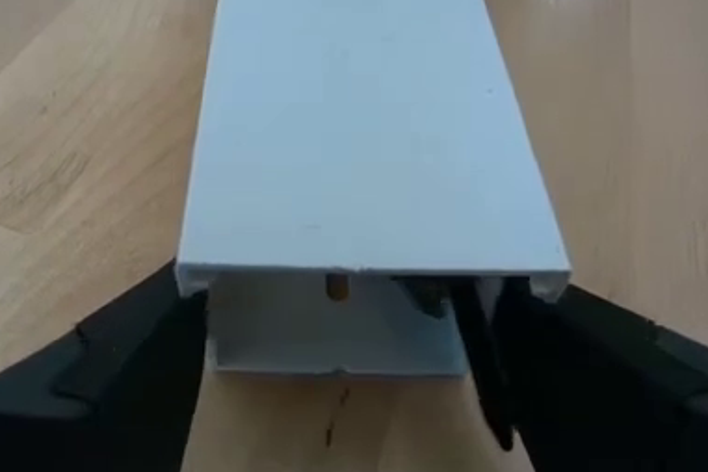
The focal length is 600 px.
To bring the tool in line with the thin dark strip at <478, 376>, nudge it right.
